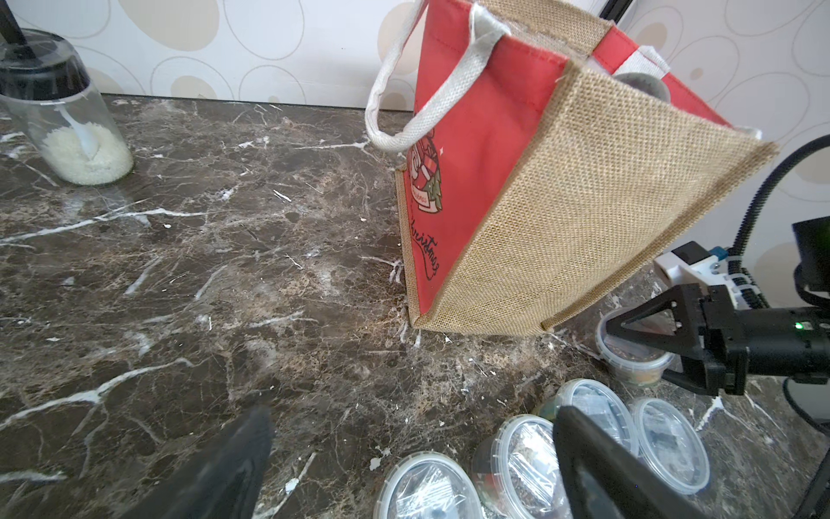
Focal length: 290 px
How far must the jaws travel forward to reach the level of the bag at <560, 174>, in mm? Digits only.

122

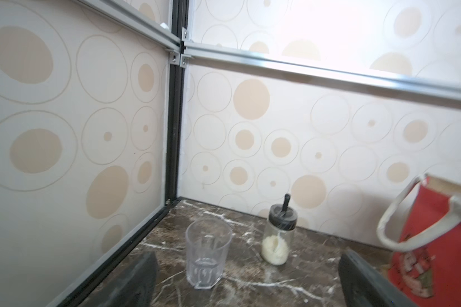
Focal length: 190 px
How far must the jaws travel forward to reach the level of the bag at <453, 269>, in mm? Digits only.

105

